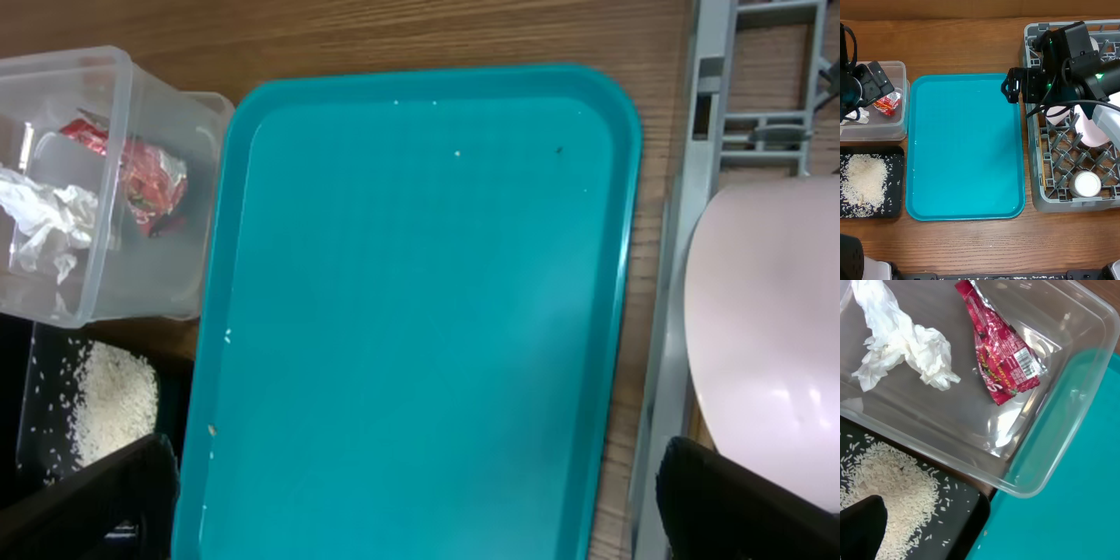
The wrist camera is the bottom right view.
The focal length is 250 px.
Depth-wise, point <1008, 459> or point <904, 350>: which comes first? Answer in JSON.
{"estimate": "point <904, 350>"}

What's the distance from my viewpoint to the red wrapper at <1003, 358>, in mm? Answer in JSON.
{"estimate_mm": 281}

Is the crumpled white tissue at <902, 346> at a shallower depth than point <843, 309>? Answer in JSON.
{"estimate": true}

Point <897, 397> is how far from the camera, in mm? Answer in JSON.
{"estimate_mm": 307}

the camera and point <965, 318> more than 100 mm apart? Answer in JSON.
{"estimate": true}

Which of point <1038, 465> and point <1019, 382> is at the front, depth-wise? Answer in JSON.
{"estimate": "point <1038, 465>"}

